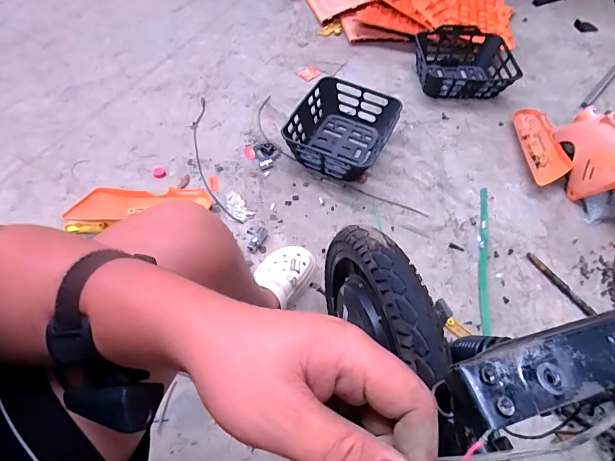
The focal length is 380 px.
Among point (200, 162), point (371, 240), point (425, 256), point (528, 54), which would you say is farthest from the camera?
point (528, 54)

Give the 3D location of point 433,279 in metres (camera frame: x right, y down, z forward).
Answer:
(0.320, 0.125, 0.966)

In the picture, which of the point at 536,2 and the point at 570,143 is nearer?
the point at 570,143

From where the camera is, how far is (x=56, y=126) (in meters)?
1.16

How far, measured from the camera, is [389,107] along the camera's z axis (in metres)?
1.21

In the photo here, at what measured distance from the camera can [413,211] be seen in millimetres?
1089

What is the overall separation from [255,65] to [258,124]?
0.950 feet

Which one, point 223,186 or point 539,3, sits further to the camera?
point 539,3

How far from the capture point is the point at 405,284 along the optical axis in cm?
49.3

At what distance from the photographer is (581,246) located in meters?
1.05

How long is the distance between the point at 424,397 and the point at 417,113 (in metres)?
1.34

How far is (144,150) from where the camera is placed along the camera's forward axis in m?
1.12

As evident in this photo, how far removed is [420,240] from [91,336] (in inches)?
35.87

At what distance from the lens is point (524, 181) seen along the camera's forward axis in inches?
47.53

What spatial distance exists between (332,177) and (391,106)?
12.45 inches

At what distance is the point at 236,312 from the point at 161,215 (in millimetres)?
202

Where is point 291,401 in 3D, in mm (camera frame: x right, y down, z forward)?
(-7, 73, 163)

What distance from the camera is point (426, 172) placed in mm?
1195

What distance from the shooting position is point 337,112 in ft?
4.16

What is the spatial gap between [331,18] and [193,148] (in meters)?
0.92

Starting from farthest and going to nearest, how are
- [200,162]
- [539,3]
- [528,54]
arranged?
[539,3], [528,54], [200,162]

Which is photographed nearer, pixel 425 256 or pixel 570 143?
pixel 425 256

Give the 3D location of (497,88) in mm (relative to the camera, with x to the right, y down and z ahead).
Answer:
(698, -521, 1404)
